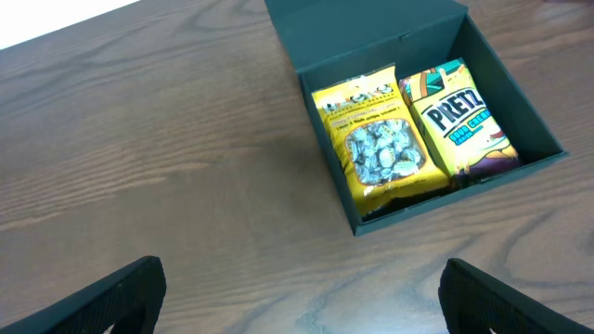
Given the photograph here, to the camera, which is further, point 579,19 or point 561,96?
point 579,19

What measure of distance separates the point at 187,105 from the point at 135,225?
18.2 cm

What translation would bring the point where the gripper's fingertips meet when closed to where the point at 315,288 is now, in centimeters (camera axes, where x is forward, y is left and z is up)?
(24.2, -1.8, -10.2)

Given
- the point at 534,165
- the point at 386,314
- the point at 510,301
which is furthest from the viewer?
the point at 386,314

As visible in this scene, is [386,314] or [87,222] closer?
[386,314]

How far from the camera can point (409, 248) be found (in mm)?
335

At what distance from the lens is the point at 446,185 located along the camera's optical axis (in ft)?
1.102

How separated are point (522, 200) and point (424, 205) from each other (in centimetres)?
14.2

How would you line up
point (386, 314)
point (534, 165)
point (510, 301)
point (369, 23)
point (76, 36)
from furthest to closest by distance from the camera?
1. point (76, 36)
2. point (369, 23)
3. point (386, 314)
4. point (534, 165)
5. point (510, 301)

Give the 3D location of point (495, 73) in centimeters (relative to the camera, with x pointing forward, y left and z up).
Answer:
(31.0, -20.3, 9.7)

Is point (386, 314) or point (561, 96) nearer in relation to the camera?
point (386, 314)

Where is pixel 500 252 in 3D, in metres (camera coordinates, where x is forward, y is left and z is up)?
(0.319, -0.215, -0.091)

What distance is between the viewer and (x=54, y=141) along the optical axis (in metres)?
0.458

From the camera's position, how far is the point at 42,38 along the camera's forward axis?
53.5 centimetres

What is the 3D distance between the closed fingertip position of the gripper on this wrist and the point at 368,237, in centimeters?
26.7

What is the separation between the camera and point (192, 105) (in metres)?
0.440

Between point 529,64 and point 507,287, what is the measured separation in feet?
1.395

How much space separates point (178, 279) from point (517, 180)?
0.413 meters

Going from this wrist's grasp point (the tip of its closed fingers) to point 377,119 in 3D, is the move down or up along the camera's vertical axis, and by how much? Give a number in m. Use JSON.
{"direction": "up", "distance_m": 0.091}

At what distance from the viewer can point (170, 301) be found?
1.172 ft

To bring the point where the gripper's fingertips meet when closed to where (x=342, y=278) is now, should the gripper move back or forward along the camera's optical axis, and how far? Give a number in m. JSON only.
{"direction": "forward", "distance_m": 0.241}

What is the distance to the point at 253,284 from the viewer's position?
13.74 inches

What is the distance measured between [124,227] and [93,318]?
0.383 meters

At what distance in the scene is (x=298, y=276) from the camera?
34.4 cm

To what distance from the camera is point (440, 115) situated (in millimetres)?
336

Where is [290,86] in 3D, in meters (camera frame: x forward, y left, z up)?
(0.425, 0.014, 0.114)

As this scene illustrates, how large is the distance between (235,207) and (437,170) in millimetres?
244
